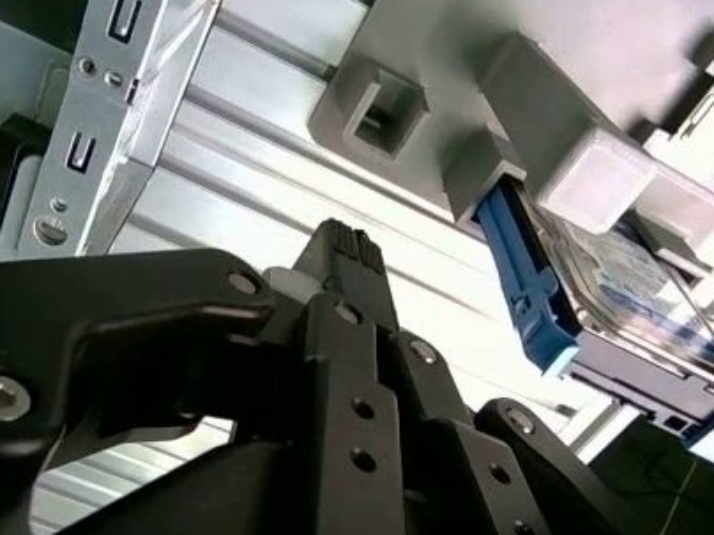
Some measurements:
Query: Can you tell how far the spot at pixel (707, 173) is from the camera?
Result: About 36.2cm.
Query: Quick one: depth of the spot at pixel (198, 25)?
Result: About 32.2cm.
Query: camera distance: the spot at pixel (9, 119) less than the spot at pixel (306, 267)? (yes/no)
Result: No.
